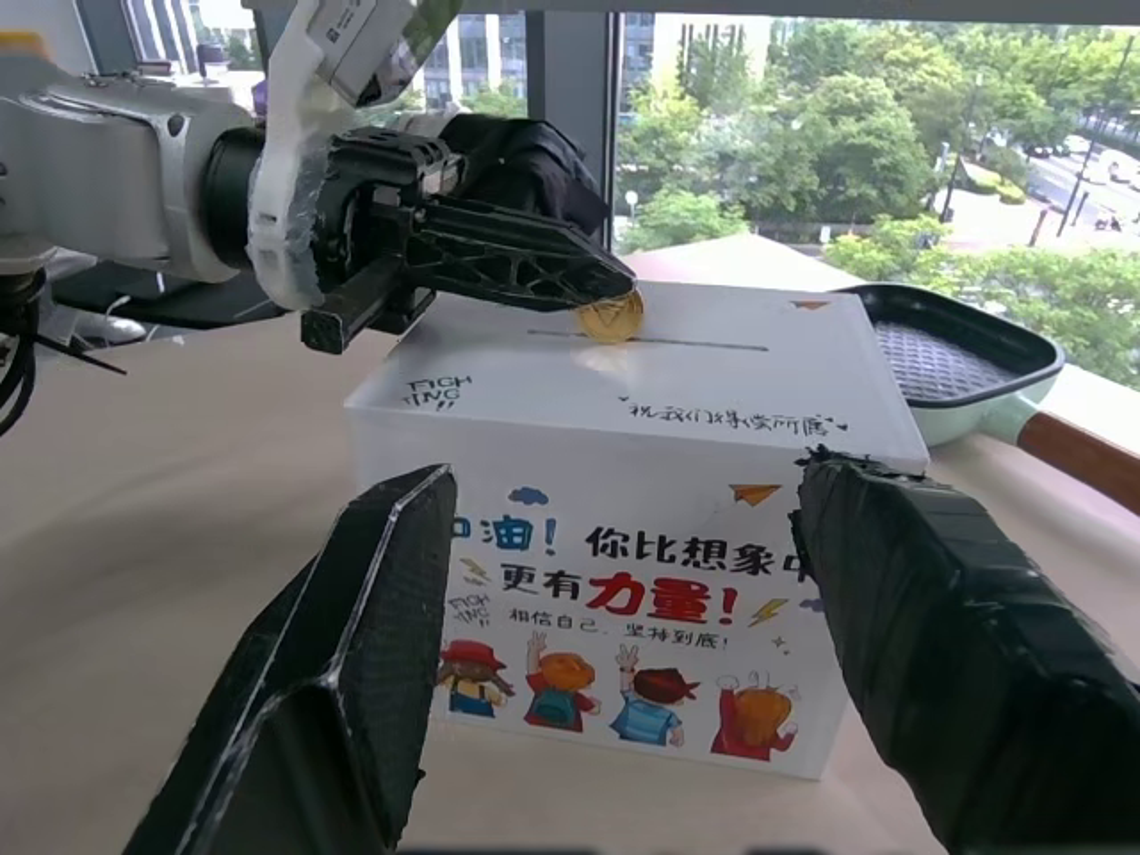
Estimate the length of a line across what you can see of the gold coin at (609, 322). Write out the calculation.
True size: about 2.1 cm
Endpoints: (583, 331), (644, 311)
Apparent size = sqrt((644 - 583)^2 + (331 - 311)^2) = 64 px
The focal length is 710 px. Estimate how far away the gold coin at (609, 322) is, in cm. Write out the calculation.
Distance = focal length * true size / apparent size = 710 * 2.1 / 64 = 23.3 cm
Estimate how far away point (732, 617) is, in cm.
21.5
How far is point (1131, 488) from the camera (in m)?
0.391
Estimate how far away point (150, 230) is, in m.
0.232
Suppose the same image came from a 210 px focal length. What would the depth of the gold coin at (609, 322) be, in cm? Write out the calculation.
Distance = focal length * true size / apparent size = 210 * 2.1 / 64 = 6.9 cm
